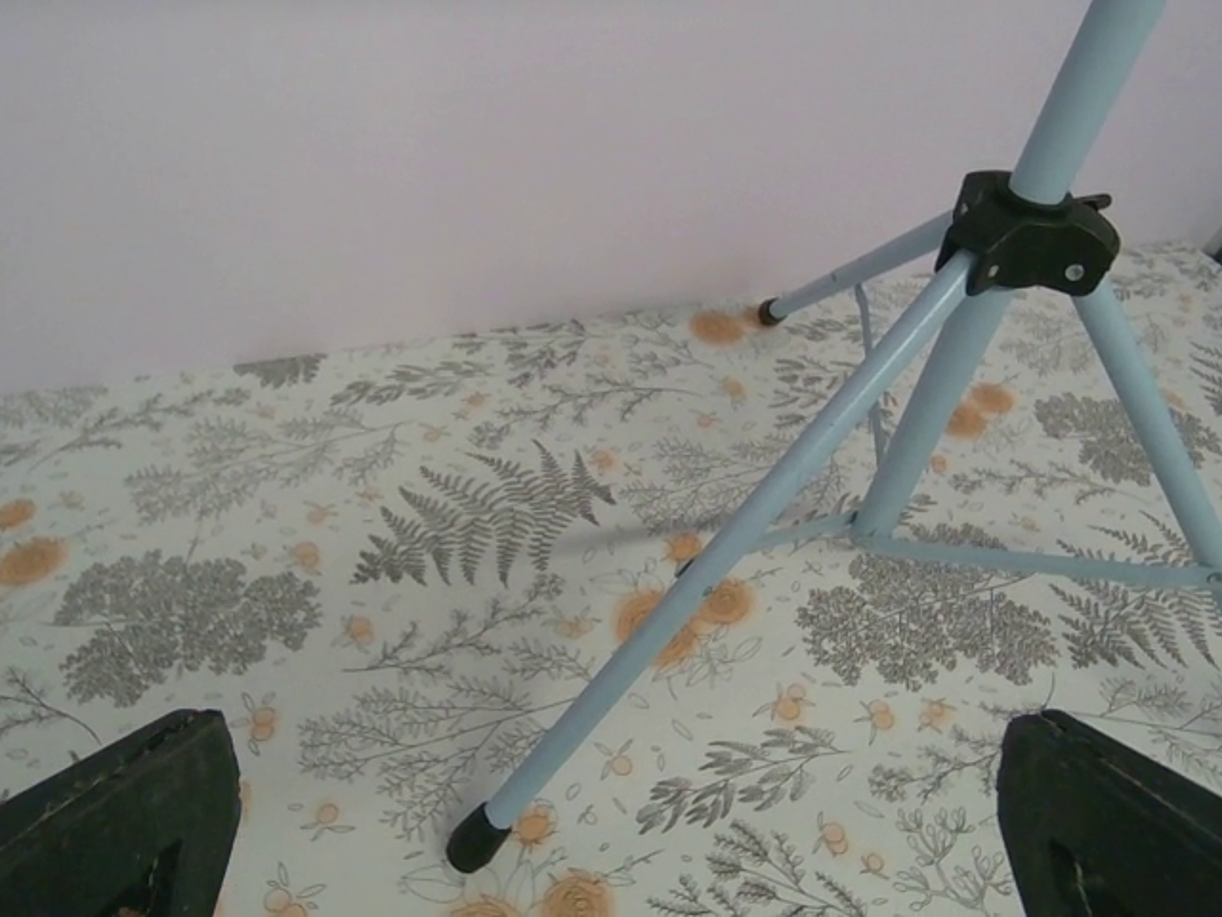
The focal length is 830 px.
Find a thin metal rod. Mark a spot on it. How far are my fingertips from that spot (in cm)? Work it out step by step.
Where the fingertips would meet: at (620, 755), depth ~ 9.5 cm
Thin metal rod: at (936, 304), depth ~ 28.9 cm
Forward = object depth - fingertip depth = 28.9 - 9.5 = 19.4 cm
Right of the fingertips ~ 11.5 cm
Down from the fingertips ~ -8.8 cm
Straight-line distance = sqrt(forward**2 + right**2 + down**2) = sqrt(19.4**2 + 11.5**2 + (-8.8)**2) = 24.2 cm
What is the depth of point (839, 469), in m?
0.53
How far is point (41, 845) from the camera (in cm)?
6.5
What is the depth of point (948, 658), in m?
0.44
